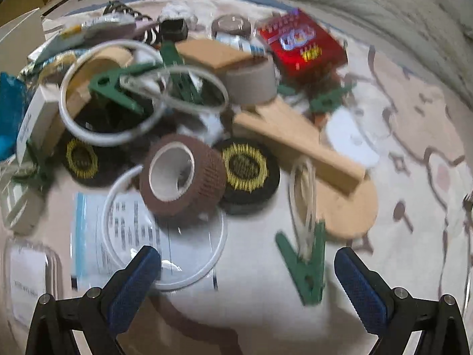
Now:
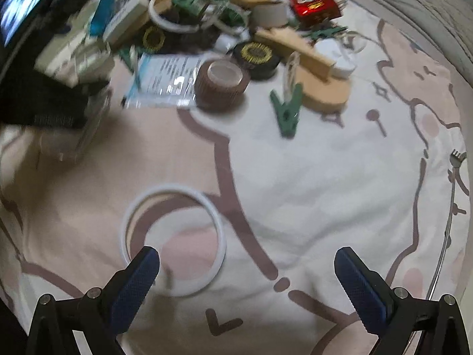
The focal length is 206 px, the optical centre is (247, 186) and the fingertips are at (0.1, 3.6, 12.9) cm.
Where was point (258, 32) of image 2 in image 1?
[237, 118]
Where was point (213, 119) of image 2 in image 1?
[203, 305]
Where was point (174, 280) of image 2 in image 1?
out of view
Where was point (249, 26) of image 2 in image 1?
[223, 107]
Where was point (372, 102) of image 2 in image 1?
[396, 190]
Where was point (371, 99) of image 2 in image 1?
[394, 185]
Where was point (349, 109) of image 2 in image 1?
[378, 217]
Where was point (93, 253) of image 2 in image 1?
out of view
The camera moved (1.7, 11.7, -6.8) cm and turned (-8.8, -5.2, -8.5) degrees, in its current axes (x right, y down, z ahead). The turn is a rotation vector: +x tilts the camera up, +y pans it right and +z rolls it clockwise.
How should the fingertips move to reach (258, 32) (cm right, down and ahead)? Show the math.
In image 1: (237, 118)
Lens distortion: too large to triangulate
Estimated depth ~ 18.1 cm
Right of the camera ~ 1.2 cm
Down from the camera ~ -17.1 cm
From the fingertips = (right, down, depth) - fingertips = (1.2, -17.1, 18.1) - (0.1, 3.6, 12.9) = (1.1, -20.7, 5.2) cm
Between the fingers? no
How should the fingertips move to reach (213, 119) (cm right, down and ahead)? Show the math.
In image 1: (203, 305)
Lens distortion: too large to triangulate
Estimated depth ~ 17.7 cm
Right of the camera ~ -3.0 cm
Down from the camera ~ -6.0 cm
From the fingertips = (right, down, depth) - fingertips = (-3.0, -6.0, 17.7) - (0.1, 3.6, 12.9) = (-3.1, -9.6, 4.8) cm
Between the fingers? no
